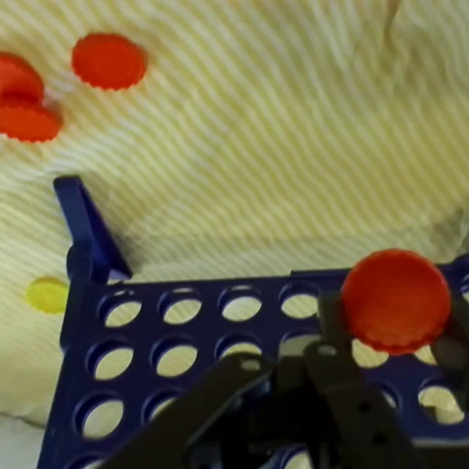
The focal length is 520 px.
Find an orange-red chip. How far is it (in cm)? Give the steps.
Pixel: (396, 300)
Edges: (344, 310), (450, 293)
Apparent size = √((450 - 344)² + (310 - 293)²) = 107 px
True size ≈ 3.1 cm
Distance = focal length × true size / apparent size = 520 × 3.1 / 107 = 15.1 cm
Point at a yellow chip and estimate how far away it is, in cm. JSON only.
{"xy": [47, 295], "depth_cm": 36.9}
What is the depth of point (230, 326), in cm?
29.4
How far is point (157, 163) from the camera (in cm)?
29.3
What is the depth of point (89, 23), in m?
0.229
